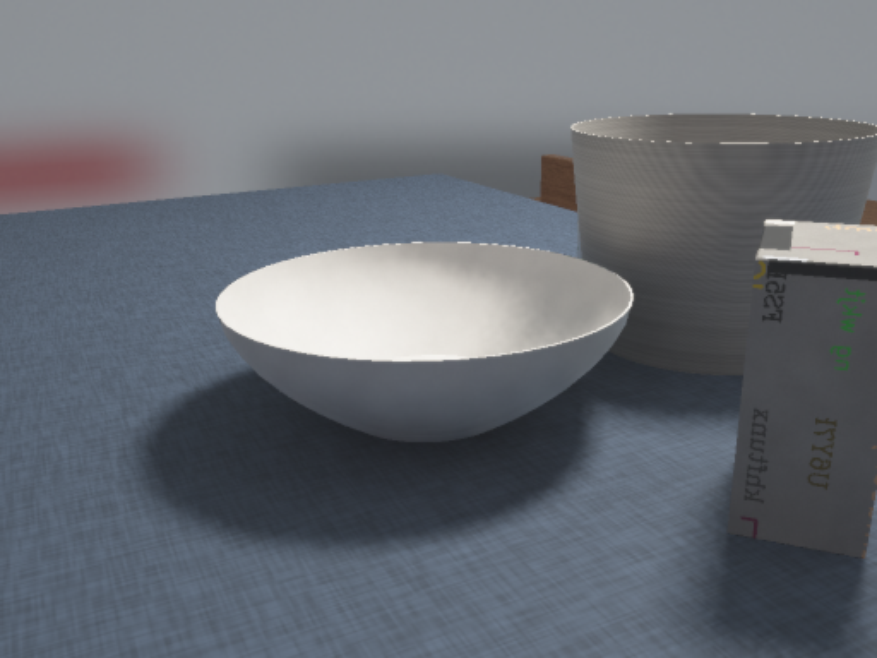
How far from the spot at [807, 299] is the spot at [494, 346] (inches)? 10.3
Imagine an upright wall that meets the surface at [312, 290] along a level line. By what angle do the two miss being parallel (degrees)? 33
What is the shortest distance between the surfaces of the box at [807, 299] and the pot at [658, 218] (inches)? 4.0
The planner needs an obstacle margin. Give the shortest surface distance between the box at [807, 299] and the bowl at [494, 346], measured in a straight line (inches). 2.5
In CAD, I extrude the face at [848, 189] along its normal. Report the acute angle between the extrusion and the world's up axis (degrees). 83
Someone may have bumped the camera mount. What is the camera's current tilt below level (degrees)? 19
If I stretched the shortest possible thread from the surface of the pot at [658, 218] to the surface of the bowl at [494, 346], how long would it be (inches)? 1.0
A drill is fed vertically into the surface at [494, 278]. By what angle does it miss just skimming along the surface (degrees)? 33
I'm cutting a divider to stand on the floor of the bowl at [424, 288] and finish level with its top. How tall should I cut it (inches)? 2.6
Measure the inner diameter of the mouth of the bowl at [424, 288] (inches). 9.3
